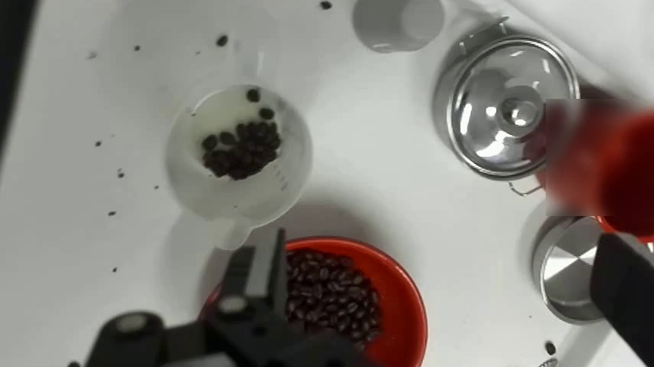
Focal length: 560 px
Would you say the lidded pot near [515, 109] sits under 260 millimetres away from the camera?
No.
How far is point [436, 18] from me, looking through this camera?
326 millimetres.
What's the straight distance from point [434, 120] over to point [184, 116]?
178 millimetres.
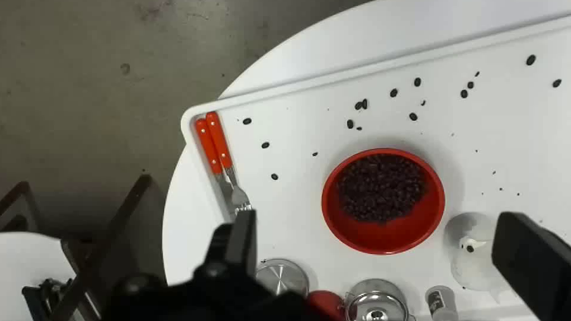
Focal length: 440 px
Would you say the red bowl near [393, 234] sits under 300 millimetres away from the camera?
No.
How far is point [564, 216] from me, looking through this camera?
622 millimetres.
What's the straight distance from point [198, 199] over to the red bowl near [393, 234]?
316 millimetres.
